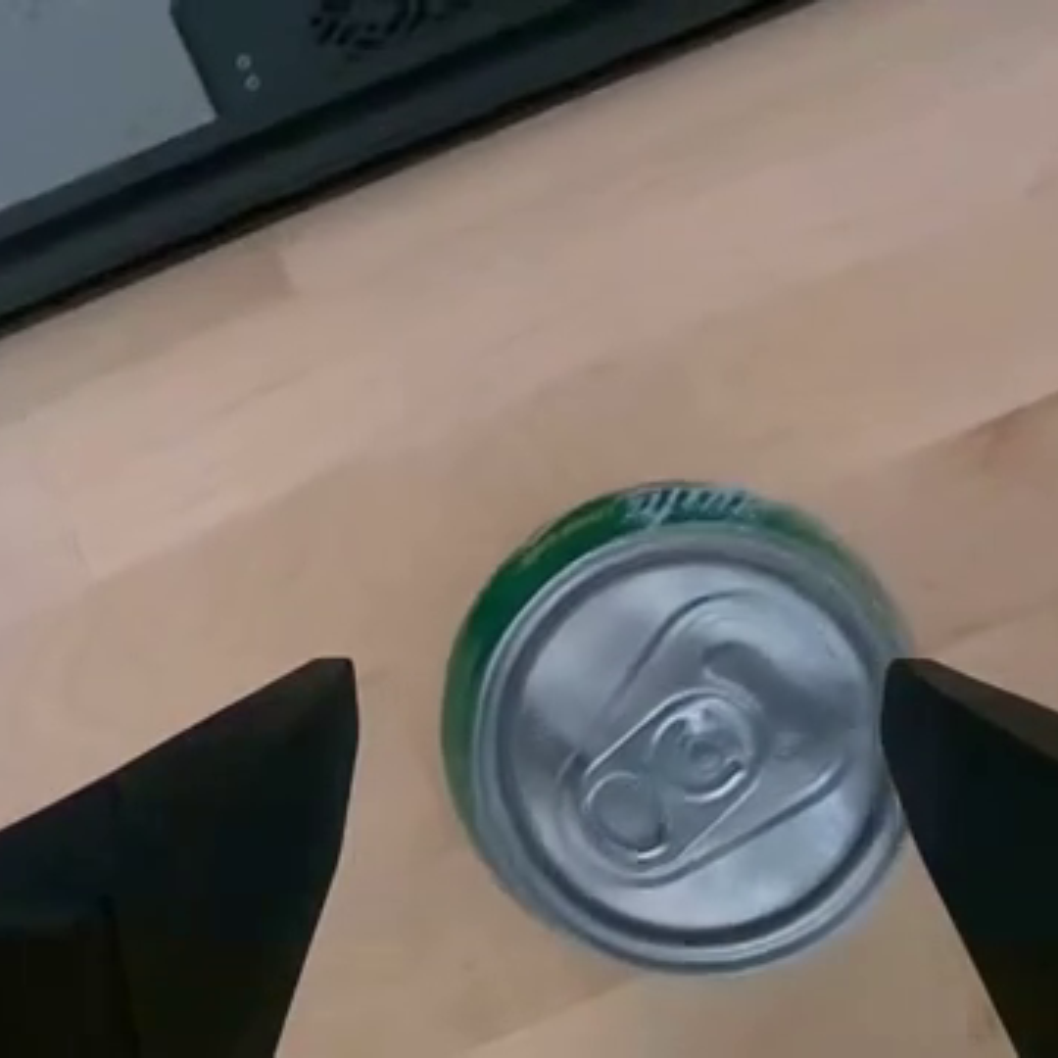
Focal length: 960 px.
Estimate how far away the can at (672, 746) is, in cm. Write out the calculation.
True span ≈ 6.0 cm
Edge pixels: (669, 968), (677, 483)
Span in pixels = √((677 − 669)² + (968 − 483)²) = 485 px
Distance from the camera = focal length × true span / span in pixels = 960 × 6.0 / 485 = 11.9 cm
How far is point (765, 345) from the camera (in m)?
0.238
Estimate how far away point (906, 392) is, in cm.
23.7
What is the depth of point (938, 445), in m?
0.237
